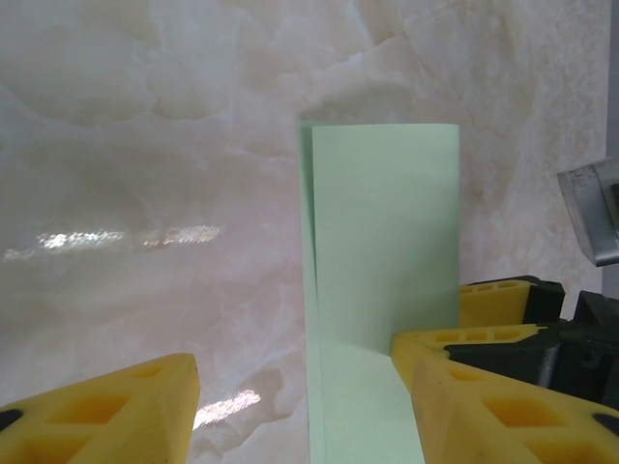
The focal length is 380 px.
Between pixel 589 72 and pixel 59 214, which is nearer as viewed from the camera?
pixel 59 214

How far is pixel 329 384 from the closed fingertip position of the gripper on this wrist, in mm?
96

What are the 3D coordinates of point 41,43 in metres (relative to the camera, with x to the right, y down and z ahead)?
(-0.073, -0.053, 0.104)

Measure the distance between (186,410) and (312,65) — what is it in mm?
145

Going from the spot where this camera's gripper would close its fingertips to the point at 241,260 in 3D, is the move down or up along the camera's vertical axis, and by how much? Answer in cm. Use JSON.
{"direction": "up", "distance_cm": 2.4}

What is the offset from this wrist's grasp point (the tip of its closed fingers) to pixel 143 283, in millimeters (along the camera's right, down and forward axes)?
(-54, -18, 32)

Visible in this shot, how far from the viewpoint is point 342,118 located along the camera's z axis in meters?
0.182

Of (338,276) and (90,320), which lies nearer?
(90,320)

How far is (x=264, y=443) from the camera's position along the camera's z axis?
161 millimetres

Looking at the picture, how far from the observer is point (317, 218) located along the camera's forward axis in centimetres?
17.4

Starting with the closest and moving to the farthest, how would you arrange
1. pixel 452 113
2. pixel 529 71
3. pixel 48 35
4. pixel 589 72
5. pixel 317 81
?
pixel 48 35, pixel 317 81, pixel 452 113, pixel 529 71, pixel 589 72

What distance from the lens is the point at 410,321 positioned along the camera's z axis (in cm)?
18.0

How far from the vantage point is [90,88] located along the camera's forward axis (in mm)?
113

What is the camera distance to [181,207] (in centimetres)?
13.3

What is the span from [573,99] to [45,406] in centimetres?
51.7

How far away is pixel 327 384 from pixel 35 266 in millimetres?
131

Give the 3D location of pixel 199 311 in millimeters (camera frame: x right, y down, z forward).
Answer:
(-38, 28, 140)

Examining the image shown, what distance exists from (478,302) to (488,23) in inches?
8.20

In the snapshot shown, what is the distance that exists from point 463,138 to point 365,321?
0.508 feet

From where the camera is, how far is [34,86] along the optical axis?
10.4cm

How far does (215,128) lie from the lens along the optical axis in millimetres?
140

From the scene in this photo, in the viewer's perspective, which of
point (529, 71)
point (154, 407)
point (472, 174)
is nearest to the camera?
point (154, 407)

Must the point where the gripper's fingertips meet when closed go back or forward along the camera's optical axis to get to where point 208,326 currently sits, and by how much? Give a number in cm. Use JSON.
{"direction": "forward", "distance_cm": 4.8}

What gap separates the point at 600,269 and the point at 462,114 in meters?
0.429

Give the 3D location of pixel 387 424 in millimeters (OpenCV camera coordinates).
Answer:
(41, 91, 182)

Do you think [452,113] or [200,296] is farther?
[452,113]

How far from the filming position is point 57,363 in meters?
0.111
